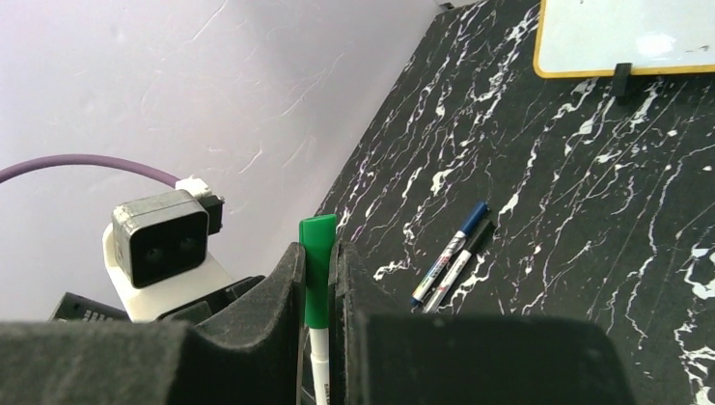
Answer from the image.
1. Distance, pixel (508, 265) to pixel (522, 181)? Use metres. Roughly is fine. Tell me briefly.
The estimated distance from pixel (522, 181) to pixel (508, 265) is 0.10 m.
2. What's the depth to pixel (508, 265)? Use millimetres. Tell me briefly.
Pixel (508, 265) lies at roughly 423 mm from the camera.
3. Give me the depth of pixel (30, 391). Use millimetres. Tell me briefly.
The camera sees pixel (30, 391) at a depth of 29 mm.
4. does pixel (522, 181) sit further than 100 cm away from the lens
No.
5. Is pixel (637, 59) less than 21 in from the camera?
Yes.
